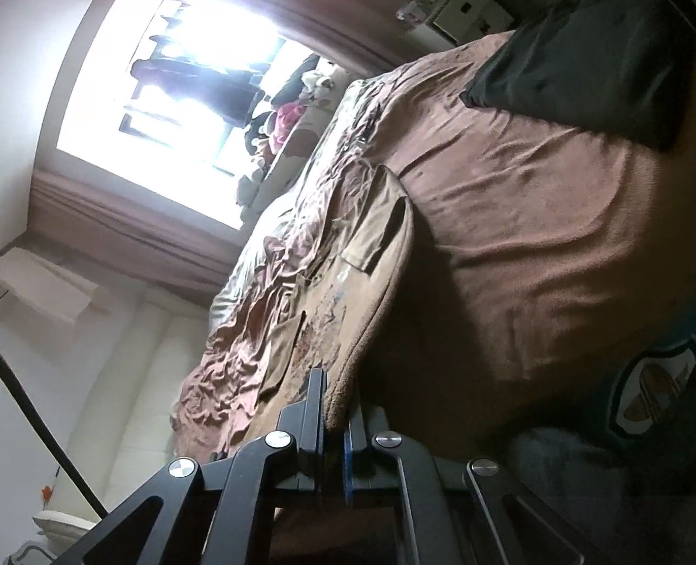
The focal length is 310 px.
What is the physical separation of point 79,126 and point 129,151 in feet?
1.64

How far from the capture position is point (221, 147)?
2344 millimetres

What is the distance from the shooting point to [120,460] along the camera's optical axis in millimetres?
1013

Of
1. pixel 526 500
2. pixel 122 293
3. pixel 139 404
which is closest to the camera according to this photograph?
pixel 526 500

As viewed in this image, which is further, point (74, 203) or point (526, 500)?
point (74, 203)

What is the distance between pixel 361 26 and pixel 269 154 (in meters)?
1.03

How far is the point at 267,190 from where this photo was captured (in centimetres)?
187.0

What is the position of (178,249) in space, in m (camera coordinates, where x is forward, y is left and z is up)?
(1.804, 1.037, 0.217)

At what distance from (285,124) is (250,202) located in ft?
1.73

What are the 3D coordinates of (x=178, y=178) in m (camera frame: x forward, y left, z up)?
(2.026, 1.198, 0.769)

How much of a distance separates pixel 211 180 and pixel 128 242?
2.729 feet

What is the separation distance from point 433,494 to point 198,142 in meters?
2.80

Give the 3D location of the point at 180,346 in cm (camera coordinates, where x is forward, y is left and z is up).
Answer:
(172.6, 99.1, -37.3)

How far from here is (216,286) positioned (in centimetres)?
195.0

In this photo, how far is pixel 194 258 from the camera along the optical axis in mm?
1849

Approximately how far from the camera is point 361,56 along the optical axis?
1435 mm

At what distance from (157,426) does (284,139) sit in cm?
175.2

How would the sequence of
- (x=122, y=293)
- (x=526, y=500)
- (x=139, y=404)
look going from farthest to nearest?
(x=122, y=293) > (x=139, y=404) > (x=526, y=500)

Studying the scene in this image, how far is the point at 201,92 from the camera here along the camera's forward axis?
1762mm

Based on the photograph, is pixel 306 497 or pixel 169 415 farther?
pixel 169 415

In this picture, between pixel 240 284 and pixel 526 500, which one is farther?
pixel 240 284

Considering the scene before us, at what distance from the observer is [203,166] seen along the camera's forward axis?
7.836 feet

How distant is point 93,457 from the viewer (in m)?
0.95
